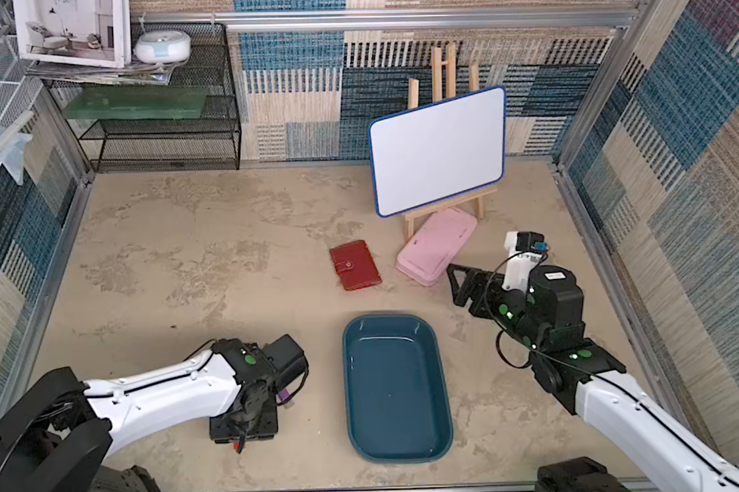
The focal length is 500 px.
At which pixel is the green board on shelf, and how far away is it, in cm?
(89, 102), 101.8 cm
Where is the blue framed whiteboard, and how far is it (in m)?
(445, 150), 0.957 m
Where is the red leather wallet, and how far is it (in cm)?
(357, 268), 103.1 cm
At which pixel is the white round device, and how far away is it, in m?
(151, 47), 0.879 m
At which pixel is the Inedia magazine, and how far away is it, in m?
(72, 4), 0.810 m
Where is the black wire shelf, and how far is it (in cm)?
(209, 143), 121.6 cm
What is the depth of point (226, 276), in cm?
103.7
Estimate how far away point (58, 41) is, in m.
0.830
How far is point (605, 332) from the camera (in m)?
0.955
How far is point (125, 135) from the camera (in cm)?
118.4
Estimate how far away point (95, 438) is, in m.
0.431
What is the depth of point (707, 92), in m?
0.824
